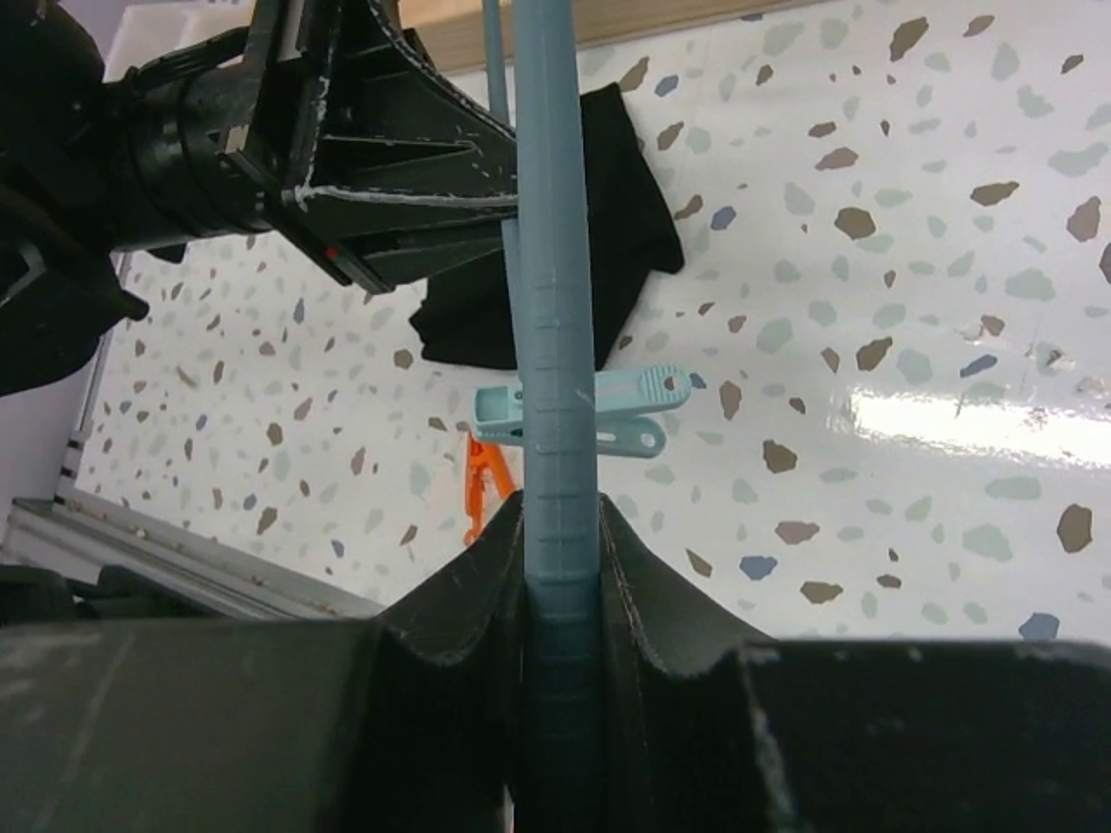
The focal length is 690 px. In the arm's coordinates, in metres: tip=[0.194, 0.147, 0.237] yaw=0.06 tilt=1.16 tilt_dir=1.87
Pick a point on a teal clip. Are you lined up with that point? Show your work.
Teal clip: at (627, 394)
Spot straight below the gripper: (782, 551)
Offset right in the picture ~ 0.006 m, after correcting for the viewing angle (in raw pixels, the point is left of the landing spot)
Offset up in the picture ~ 0.031 m
Picture right, in the arm's axes = (cos(yaw), sin(yaw)) = (cos(0.06), sin(0.06)) = (0.998, 0.060)
Picture up, in the arm's axes = (-sin(yaw), cos(yaw)) = (-0.060, 0.998)
Move = offset right * picture right + offset up * picture up = 0.006 * (0.998, 0.060) + 0.031 * (-0.060, 0.998) = (0.004, 0.031) m
Goal = tip + move = (0.194, 0.147) + (0.004, 0.031) = (0.198, 0.178) m
Distance to move = sqrt(0.004**2 + 0.031**2) = 0.031 m
Lined up (within 0.02 m)? 0.031 >= 0.02, so no
